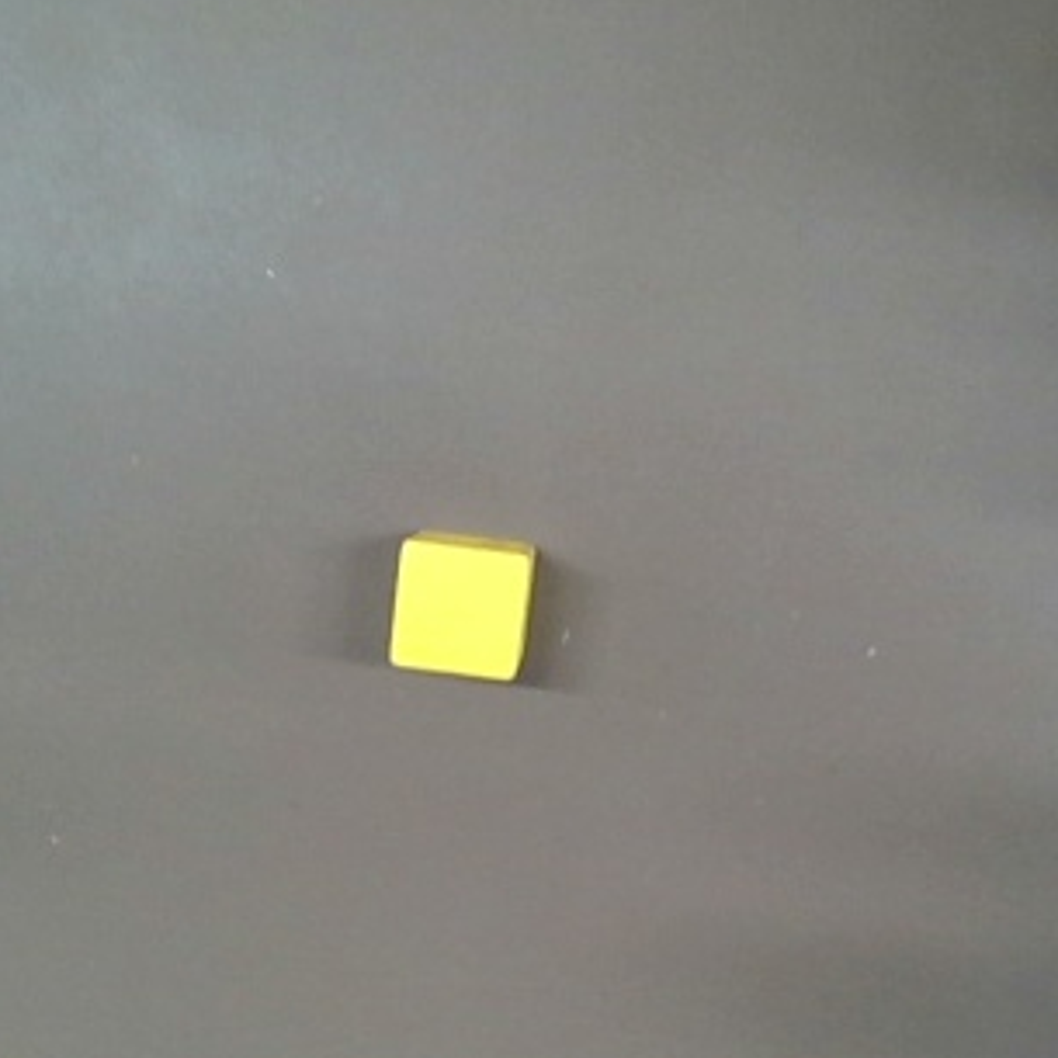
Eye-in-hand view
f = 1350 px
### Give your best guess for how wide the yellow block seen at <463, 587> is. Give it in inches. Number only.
2.1

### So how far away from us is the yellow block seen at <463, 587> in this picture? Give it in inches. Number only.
20.7

